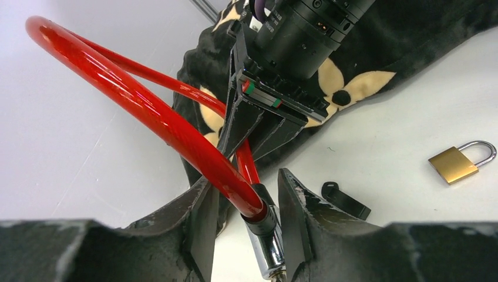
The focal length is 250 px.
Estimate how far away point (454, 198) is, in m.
0.275
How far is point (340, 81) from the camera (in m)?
0.402
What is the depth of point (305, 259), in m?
0.075
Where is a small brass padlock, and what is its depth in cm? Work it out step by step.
Pixel: (455, 167)
Endpoints: (458, 147), (472, 174)
Size in pixels = √((472 - 458)² + (174 - 147)²) = 30 px
Physical size ≈ 3.2 cm
Distance from the camera = focal length · physical size / size in pixels = 250 · 3.2 / 30 = 26.7 cm
